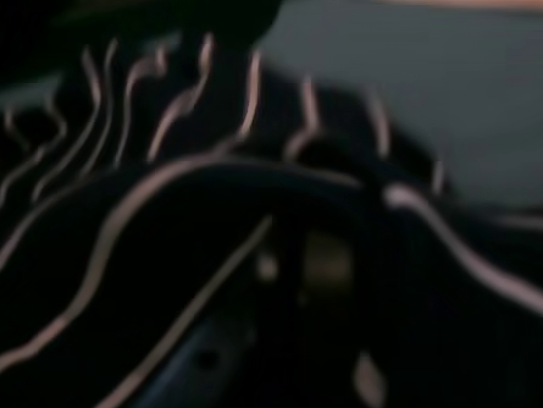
How much distance separates the camera from the surface at 516,203 in inches? 11.3 inches
The surface at 538,181 or the surface at 366,70, farther from camera? the surface at 366,70
Depth to the surface at 12,77, please. Answer in inches. 18.8 inches
the depth at the surface at 409,80 in inches? 13.9 inches
Estimate the camera's range to the surface at 535,1. Answer in inches. 14.0 inches
So how far is the surface at 516,203 from the surface at 535,1 in inches? 5.1 inches
